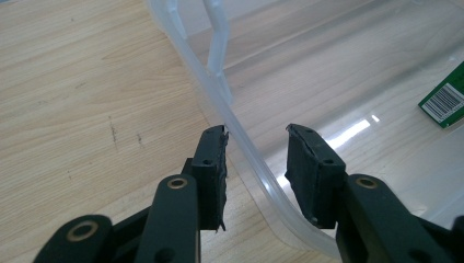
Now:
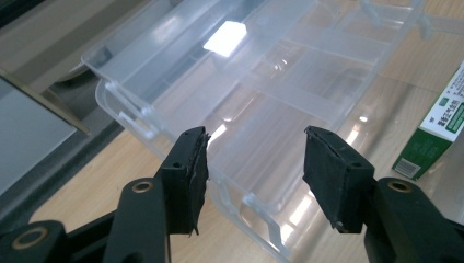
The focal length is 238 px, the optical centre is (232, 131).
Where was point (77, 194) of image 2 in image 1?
[23, 11]
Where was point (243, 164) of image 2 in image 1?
[230, 43]
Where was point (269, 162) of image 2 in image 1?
[263, 51]
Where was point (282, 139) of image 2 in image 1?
[292, 33]
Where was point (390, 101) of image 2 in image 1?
[454, 36]
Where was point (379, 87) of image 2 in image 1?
[447, 17]
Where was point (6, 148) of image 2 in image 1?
out of view
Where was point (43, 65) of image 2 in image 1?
out of view
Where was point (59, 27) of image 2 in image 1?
out of view
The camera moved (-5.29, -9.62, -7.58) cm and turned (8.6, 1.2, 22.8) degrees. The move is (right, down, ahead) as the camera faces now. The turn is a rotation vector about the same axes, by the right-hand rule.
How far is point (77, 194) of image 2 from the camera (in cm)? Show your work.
Match in image 1: (23, 11)
Lens distortion: small
With the camera's turn undone = (23, 11) rotated by (-8.6, -1.2, -22.8) degrees = (-1, 138)
Disparity in x = -1 - 77 = -78 px
Pixels from centre = -1 - 232 = -233 px
Depth = (focal length * move right - pixels from centre * move ahead) / disparity = (238 * (-5.29) - (-233) * (-7.58)) / (-78) = (-1259.02 - 1766.14) / (-78) = -3025.16 / (-78) = 38.8 cm
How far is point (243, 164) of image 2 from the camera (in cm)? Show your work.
Match in image 1: (230, 43)
Lens distortion: small
With the camera's turn undone = (230, 43) rotated by (-8.6, -1.2, -22.8) degrees = (200, 89)
Disparity in y = 89 - 164 = -75 px
Pixels from centre = 89 - 131 = -42 px
Depth = (focal length * move down - pixels from centre * move ahead) / disparity = (238 * (-9.62) - (-42) * (-7.58)) / (-75) = (-2289.56 - 318.36) / (-75) = -2607.92 / (-75) = 34.8 cm
